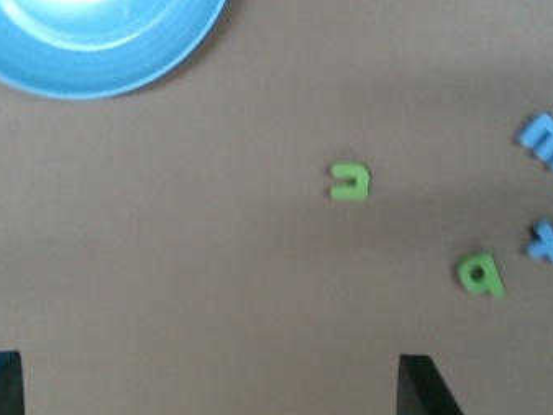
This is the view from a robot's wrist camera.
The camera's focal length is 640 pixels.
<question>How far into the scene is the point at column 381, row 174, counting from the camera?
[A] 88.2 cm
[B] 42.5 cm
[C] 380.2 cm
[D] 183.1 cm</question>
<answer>B</answer>
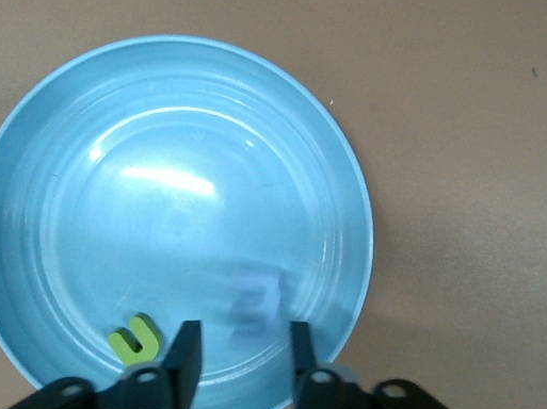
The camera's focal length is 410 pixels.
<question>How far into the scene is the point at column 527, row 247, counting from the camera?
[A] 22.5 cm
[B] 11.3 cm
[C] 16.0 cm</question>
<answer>A</answer>
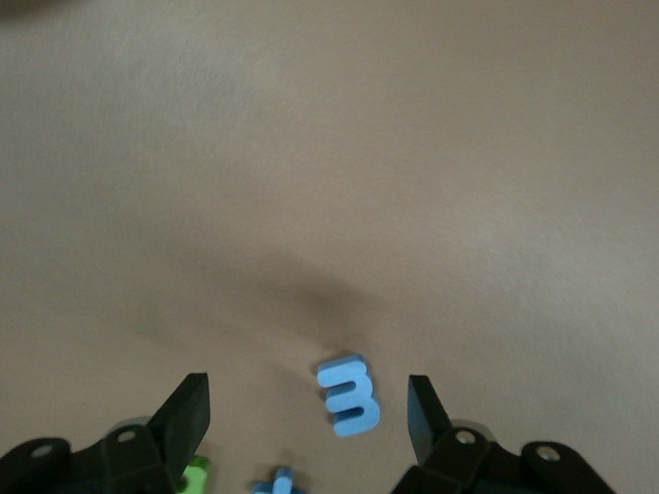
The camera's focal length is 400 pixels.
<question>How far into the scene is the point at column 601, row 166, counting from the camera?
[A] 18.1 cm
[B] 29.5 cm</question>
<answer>A</answer>
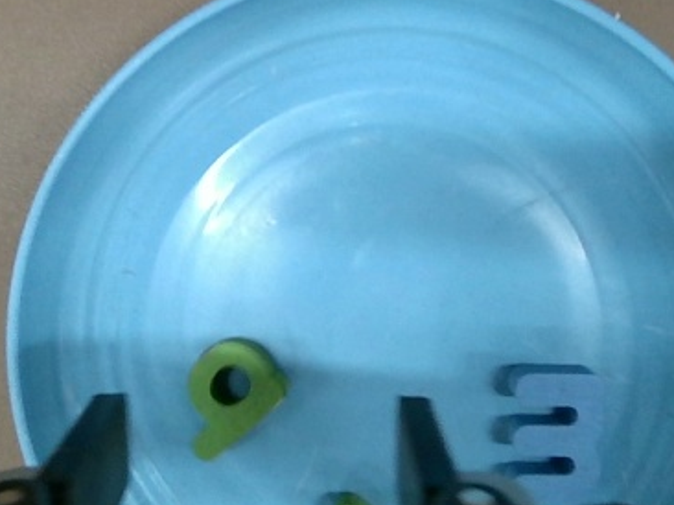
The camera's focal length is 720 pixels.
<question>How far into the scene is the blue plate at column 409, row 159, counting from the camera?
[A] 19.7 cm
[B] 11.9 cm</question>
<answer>A</answer>
